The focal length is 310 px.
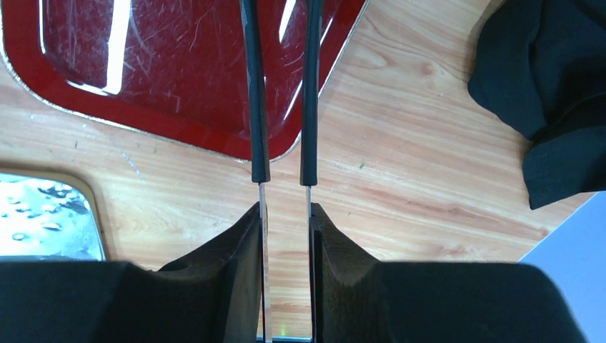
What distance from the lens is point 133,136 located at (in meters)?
0.216

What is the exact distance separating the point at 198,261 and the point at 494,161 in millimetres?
287

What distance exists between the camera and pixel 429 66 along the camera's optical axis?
0.708ft

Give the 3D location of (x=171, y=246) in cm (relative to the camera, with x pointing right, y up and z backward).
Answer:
(-11.9, -7.1, -28.3)

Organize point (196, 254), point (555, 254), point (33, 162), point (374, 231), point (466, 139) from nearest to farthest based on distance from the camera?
1. point (196, 254)
2. point (33, 162)
3. point (466, 139)
4. point (374, 231)
5. point (555, 254)

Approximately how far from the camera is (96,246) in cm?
26.7

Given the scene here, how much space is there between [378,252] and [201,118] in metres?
0.231

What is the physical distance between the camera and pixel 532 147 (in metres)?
0.246

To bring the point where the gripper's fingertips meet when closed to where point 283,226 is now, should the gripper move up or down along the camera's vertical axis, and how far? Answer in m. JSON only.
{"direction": "down", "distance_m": 0.033}

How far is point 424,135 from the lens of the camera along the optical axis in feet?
0.820

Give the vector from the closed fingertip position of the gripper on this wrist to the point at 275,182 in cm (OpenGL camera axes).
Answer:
(-1.5, 0.9, -10.8)

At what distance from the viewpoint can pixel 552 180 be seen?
0.959ft

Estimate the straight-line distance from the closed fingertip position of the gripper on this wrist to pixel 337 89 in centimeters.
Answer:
10.7

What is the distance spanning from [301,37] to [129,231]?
8.47 inches

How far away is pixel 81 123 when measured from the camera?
20.5cm

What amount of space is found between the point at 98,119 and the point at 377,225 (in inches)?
9.80

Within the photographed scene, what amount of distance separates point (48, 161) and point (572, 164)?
438 millimetres

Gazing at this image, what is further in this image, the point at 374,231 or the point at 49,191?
the point at 374,231

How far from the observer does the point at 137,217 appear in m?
0.258

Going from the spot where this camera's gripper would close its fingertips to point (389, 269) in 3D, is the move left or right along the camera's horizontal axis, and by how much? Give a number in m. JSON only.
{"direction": "right", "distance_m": 0.016}

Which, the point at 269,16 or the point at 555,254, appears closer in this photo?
the point at 269,16

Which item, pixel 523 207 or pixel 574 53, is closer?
pixel 574 53

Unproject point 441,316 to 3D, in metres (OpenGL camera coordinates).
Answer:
(0.014, -0.015, -0.030)

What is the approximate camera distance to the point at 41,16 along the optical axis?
165 millimetres

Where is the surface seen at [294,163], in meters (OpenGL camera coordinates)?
(-0.004, 0.005, -0.248)

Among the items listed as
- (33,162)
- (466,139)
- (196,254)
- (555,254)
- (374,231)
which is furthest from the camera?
(555,254)

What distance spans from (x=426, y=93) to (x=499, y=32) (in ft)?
0.187
